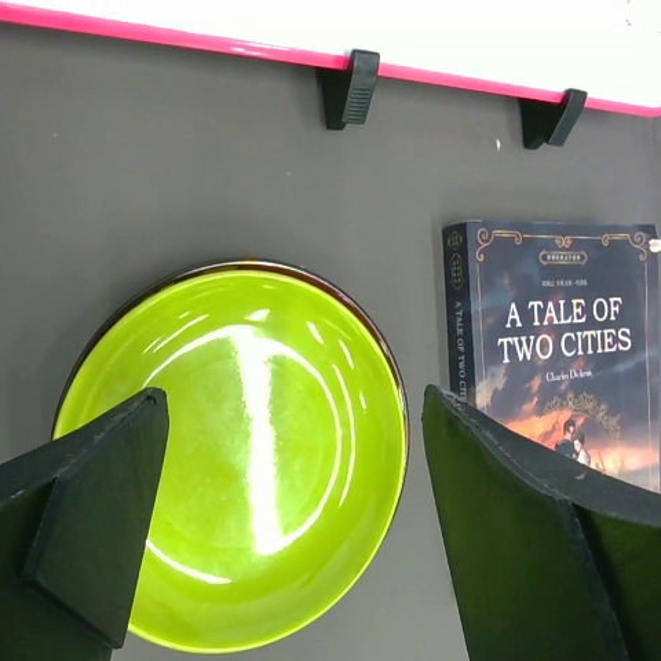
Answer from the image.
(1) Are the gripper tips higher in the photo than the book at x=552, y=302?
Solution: No.
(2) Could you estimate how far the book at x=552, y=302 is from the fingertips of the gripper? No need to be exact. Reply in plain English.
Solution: 0.22 m from the fingertips.
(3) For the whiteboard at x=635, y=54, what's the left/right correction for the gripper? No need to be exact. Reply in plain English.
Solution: From here, 0.19 m right.
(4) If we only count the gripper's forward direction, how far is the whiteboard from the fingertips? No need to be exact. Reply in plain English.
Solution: Approx. 0.23 m.
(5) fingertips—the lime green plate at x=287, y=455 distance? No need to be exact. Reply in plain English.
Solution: The gap is 0.10 m.
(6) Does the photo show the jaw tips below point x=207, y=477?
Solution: No.
